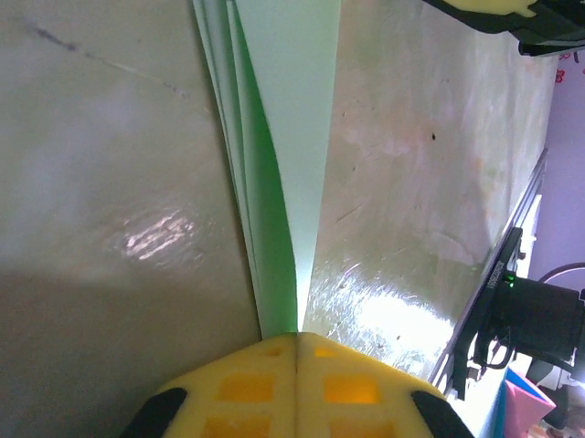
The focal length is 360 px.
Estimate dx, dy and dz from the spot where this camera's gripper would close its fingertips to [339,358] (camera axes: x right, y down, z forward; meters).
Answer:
(0.009, 0.000, -0.019)

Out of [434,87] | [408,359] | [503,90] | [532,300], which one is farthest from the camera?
[532,300]

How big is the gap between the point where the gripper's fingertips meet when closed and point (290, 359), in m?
0.020

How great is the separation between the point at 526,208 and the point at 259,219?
50.4 cm

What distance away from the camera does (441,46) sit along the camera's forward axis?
0.475 feet

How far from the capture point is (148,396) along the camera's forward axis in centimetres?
6.7

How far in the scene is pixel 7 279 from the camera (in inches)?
1.83

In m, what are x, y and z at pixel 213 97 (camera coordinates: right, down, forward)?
(-0.015, -0.022, 0.066)

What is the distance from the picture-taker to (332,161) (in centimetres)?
10.0

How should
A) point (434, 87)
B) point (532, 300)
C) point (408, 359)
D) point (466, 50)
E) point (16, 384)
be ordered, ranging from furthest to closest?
point (532, 300) → point (408, 359) → point (466, 50) → point (434, 87) → point (16, 384)

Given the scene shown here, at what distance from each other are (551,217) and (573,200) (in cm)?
4.3

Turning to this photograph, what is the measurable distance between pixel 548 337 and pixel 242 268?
0.325 meters

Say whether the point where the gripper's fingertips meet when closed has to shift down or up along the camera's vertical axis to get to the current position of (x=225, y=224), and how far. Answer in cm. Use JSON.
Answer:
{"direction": "up", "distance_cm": 2.9}

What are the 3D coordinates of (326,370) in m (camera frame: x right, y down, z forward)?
(0.007, 0.030, 0.071)

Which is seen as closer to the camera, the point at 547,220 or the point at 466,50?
the point at 466,50

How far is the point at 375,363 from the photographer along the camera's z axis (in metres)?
0.074

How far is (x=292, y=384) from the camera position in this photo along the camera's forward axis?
0.066 metres

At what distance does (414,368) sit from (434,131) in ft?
0.432

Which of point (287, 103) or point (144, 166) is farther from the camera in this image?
point (287, 103)

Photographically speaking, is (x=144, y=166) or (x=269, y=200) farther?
(x=269, y=200)

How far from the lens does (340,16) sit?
0.296 feet

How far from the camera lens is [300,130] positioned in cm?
8.6

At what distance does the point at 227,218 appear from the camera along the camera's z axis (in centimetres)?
7.4

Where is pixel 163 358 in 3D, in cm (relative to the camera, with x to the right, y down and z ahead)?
(-2.5, 2.7, 6.8)

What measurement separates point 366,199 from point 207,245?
6.5 cm

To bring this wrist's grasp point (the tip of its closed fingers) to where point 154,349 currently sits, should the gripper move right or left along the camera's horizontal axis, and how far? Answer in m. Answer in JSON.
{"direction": "left", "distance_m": 0.027}

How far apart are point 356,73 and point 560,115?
1.831 ft
